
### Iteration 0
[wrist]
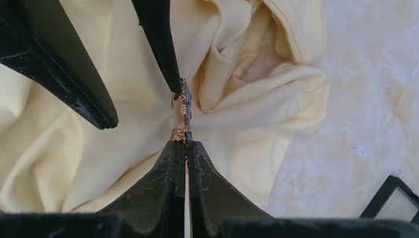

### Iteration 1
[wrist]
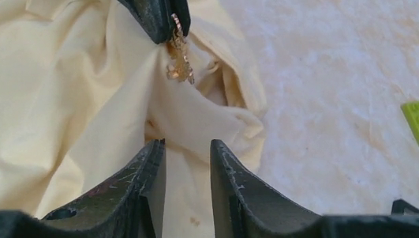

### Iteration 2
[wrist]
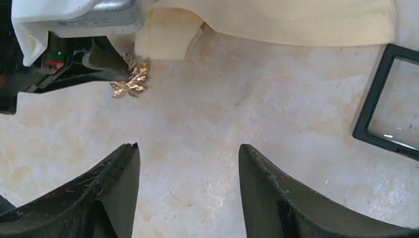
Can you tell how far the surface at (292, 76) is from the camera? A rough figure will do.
10 in
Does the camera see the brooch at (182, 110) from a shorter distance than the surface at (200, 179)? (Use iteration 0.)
no
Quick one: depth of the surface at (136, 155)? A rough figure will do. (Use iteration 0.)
9 in
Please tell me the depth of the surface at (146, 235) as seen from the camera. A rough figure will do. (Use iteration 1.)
4 in
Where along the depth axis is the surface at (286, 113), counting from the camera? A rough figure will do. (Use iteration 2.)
10 in
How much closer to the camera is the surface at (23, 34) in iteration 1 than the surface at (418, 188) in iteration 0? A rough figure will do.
3 in
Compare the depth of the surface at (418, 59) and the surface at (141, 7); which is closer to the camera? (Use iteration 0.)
the surface at (141, 7)
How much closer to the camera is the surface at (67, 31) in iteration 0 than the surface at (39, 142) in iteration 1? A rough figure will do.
6 in
